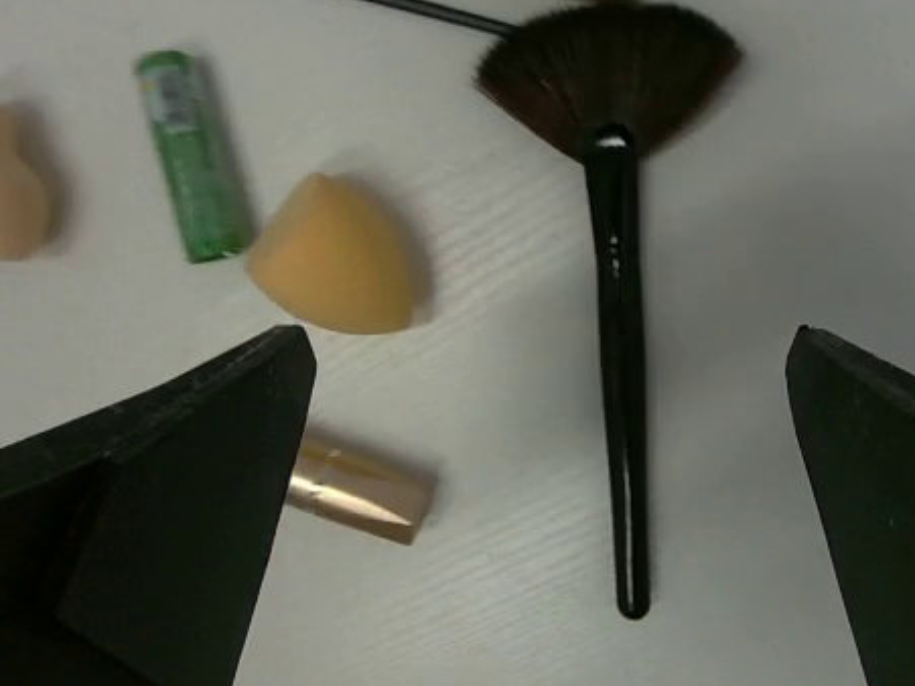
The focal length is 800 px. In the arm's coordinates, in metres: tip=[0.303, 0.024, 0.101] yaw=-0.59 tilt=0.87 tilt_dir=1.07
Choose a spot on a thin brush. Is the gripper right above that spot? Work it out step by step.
Thin brush: pixel (603, 80)
Spot straight below the gripper: (584, 304)
Error right in the picture: about 0.006 m
Error up in the picture: about 0.068 m
Picture right, in the arm's axes = (cos(yaw), sin(yaw)) = (cos(-0.59), sin(-0.59)) = (0.831, -0.556)
Picture up, in the arm's axes = (-sin(yaw), cos(yaw)) = (0.556, 0.831)
Move = error right * picture right + error up * picture up = 0.006 * (0.831, -0.556) + 0.068 * (0.556, 0.831) = (0.043, 0.053) m
New position = tip + move = (0.303, 0.024) + (0.043, 0.053) = (0.346, 0.077) m
Distance to move = sqrt(0.043^2 + 0.053^2) = 0.068 m
Lined up (within 0.02 m)? 0.068 >= 0.02, so no
